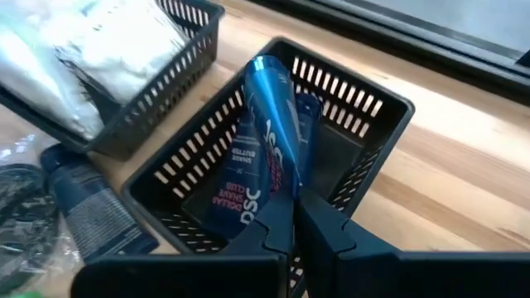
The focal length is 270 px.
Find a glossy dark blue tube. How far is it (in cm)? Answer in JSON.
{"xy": [269, 92], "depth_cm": 12.5}
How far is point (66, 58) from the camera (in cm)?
18.0
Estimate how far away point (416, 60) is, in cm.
25.4
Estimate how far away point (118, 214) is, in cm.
18.7
